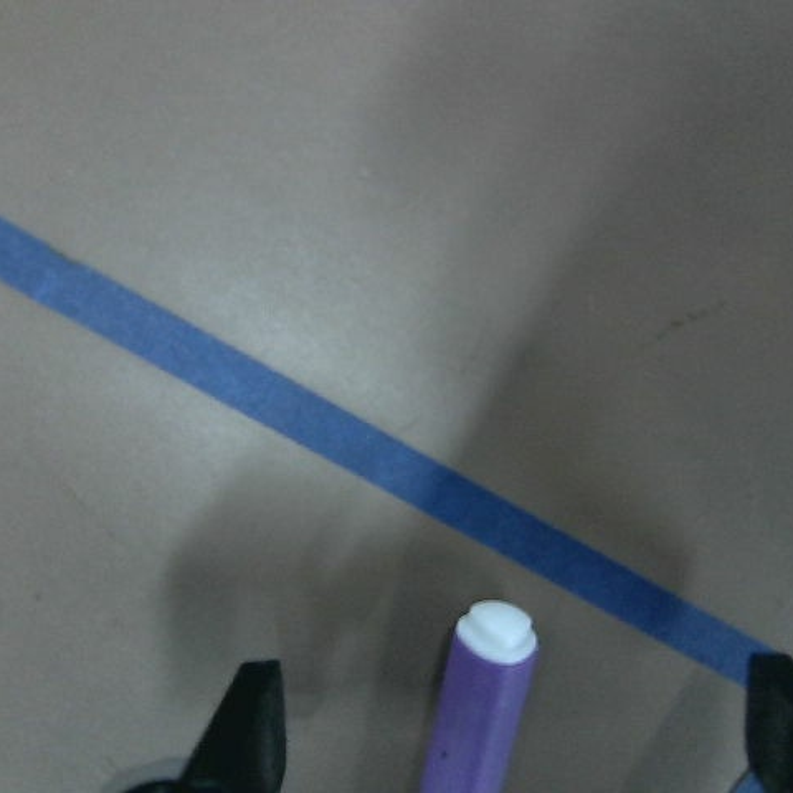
Tell me the distance between the camera and the purple pen. Use cm. Digits only. Answer: 14.1
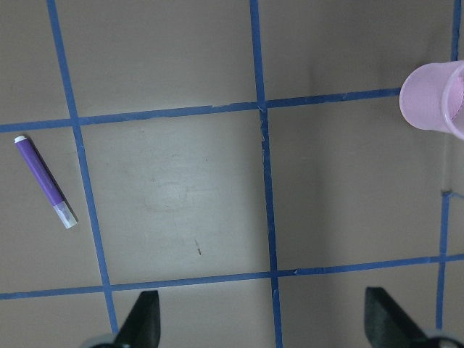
Tell me the distance between the camera and the cup. Use cm. Digits only. Answer: 35.4
